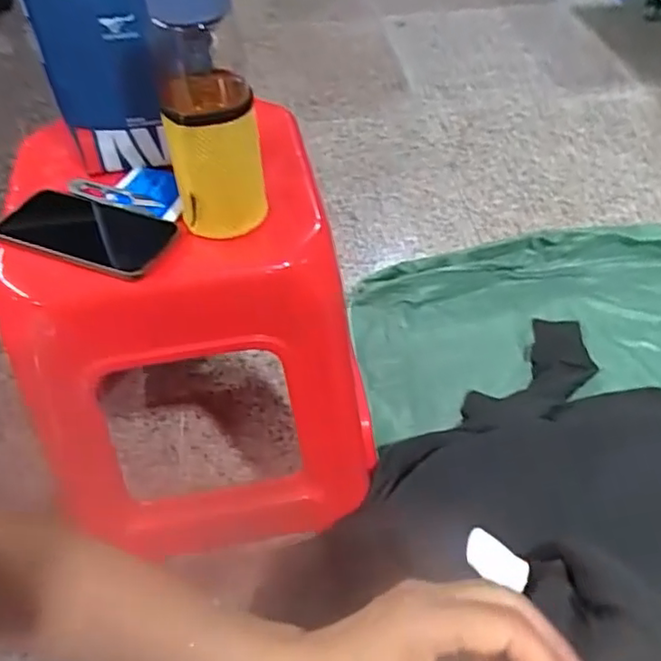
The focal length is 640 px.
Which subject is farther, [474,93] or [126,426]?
[474,93]

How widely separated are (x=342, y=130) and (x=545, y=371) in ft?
2.35

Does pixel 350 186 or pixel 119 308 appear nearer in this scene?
pixel 119 308

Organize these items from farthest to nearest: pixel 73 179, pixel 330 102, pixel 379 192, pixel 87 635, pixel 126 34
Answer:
pixel 330 102, pixel 379 192, pixel 73 179, pixel 126 34, pixel 87 635

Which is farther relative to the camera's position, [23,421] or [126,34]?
[23,421]

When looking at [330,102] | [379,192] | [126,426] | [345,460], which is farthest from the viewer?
[330,102]

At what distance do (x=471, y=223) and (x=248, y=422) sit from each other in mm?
634

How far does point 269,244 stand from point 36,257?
0.651 ft

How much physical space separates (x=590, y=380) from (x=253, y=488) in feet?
1.95

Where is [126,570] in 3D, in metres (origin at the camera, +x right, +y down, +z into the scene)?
(-0.114, 0.134, 0.357)

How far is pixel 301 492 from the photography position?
2.420 ft

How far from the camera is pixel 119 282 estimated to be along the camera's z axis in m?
0.53

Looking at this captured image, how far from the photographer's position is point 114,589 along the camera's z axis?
34.8cm

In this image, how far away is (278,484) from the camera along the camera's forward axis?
742 mm

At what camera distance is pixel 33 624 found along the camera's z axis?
1.119ft

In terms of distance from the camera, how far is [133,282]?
1.745ft

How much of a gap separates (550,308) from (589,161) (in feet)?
1.60

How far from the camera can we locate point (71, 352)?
560 millimetres

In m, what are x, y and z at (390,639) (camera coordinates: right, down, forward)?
(0.028, 0.143, 0.295)

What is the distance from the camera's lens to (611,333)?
1.11 meters

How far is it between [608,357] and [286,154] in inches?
27.48

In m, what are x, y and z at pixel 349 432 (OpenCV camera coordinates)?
(0.020, 0.111, 0.697)

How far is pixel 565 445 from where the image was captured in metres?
0.91
